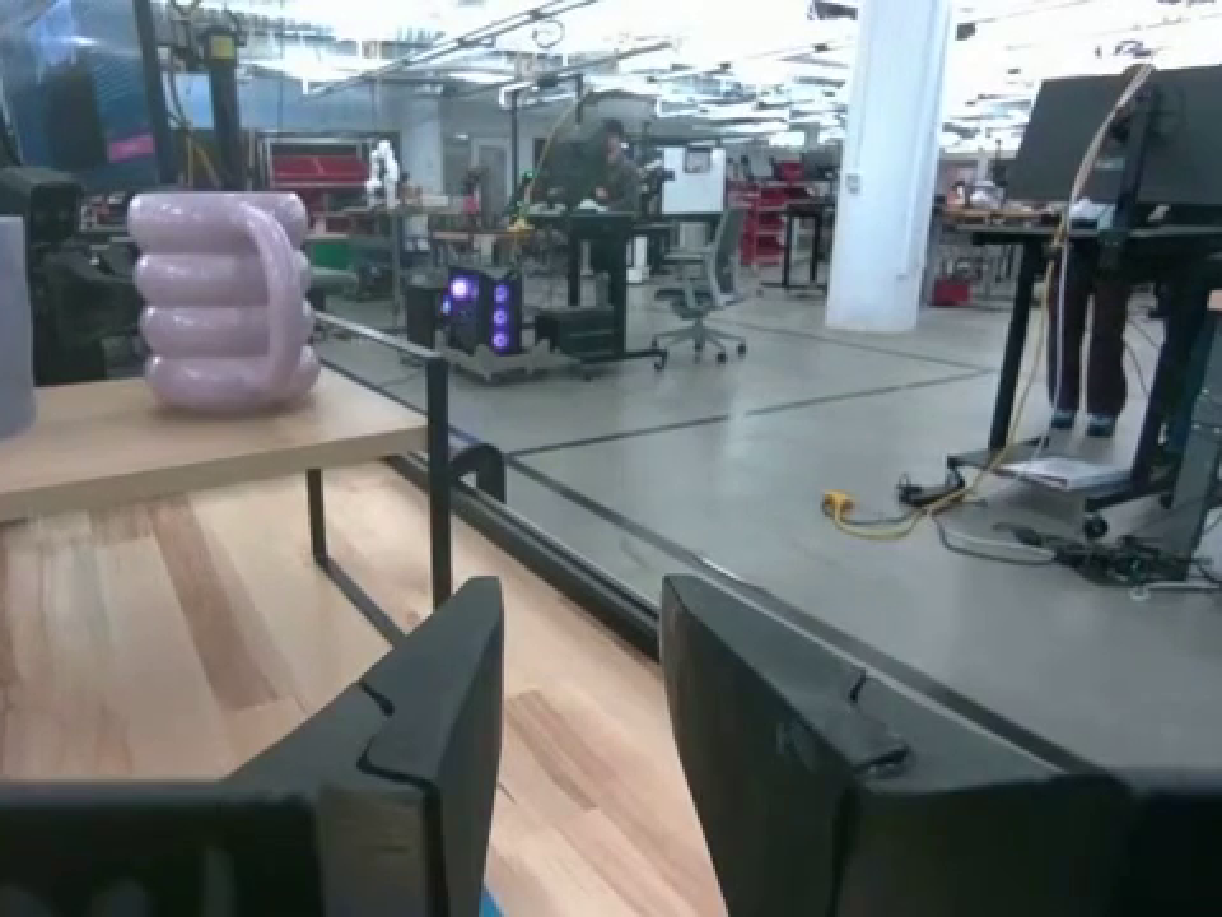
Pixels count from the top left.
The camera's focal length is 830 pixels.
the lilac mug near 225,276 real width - 8 centimetres.
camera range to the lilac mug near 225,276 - 39 centimetres.
